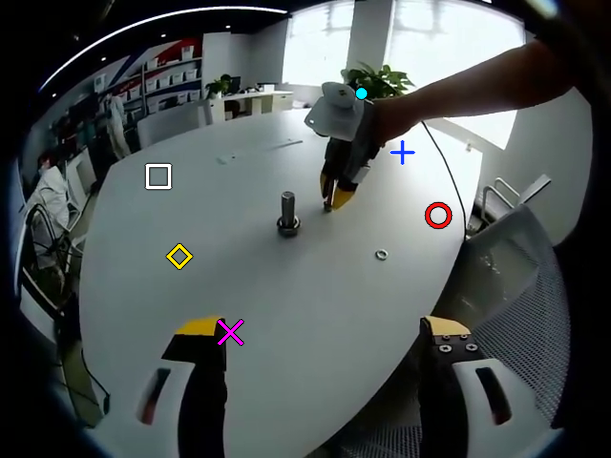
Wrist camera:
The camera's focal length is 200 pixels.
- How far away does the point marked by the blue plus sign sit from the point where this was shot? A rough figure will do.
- 70 cm
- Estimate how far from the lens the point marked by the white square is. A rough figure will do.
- 44 cm
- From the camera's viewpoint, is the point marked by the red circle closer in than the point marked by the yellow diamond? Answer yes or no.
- no
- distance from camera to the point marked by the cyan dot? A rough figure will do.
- 74 cm
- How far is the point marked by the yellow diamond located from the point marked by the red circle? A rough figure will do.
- 50 cm
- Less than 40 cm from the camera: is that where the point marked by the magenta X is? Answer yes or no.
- yes
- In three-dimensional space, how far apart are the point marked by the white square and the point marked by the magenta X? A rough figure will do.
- 52 cm
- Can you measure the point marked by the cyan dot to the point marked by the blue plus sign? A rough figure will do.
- 34 cm
